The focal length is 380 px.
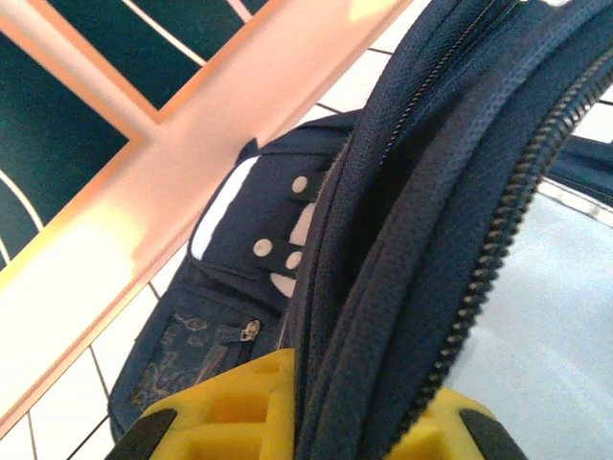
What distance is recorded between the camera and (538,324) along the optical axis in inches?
9.04

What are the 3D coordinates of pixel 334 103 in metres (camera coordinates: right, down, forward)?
(0.036, -0.156, 0.458)

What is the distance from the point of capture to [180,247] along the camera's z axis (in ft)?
1.497

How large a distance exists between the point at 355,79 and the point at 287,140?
0.591 ft

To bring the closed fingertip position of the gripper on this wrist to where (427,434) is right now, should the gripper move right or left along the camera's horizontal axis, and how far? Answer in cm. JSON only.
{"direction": "right", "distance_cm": 1.8}

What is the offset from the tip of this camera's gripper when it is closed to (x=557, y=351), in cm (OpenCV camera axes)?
(14.7, 3.6, 12.6)

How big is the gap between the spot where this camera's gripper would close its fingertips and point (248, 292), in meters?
0.187

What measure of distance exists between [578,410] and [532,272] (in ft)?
0.259

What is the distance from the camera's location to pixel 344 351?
0.059 m

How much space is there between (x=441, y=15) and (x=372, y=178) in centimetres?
3.6

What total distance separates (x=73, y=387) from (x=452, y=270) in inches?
19.30

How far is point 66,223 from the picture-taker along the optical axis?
1.321 feet

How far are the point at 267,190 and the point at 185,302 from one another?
112 mm

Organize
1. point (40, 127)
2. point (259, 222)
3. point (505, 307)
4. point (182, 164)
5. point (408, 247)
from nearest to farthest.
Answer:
point (408, 247) < point (505, 307) < point (259, 222) < point (40, 127) < point (182, 164)

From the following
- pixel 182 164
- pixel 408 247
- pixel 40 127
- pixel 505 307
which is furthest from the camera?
pixel 182 164

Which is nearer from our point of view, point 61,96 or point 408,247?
point 408,247

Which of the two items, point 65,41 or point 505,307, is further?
point 65,41

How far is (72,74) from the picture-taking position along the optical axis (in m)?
0.347

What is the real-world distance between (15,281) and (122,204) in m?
0.133

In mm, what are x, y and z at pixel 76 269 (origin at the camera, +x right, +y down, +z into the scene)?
(-261, 43, 429)

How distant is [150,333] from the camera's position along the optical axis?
300mm

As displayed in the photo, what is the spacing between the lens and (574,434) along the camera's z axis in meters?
0.197

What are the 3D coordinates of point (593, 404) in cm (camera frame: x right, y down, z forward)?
(15.3, 9.2, 19.9)

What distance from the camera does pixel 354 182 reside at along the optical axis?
76 millimetres

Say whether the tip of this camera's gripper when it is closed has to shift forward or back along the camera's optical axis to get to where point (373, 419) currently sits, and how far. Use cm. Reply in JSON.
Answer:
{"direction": "back", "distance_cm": 4.0}

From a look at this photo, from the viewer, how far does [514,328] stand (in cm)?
23.5

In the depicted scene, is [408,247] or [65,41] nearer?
[408,247]
